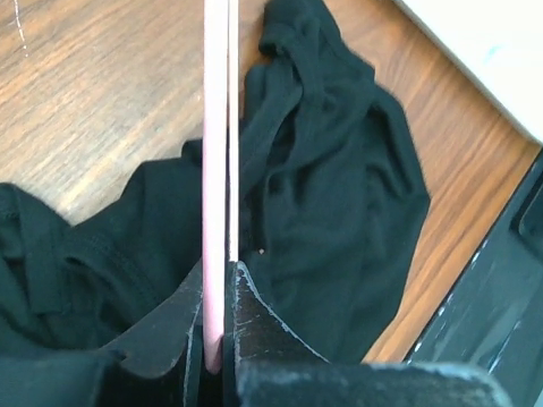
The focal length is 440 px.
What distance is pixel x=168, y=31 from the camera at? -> 28.9 cm.
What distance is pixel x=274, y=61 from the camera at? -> 27.9 cm.
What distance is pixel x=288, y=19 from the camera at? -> 29.0 cm.
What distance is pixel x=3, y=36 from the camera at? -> 24.8 cm.
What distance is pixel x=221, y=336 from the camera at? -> 8.7 cm.
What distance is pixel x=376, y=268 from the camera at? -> 30.5 cm.
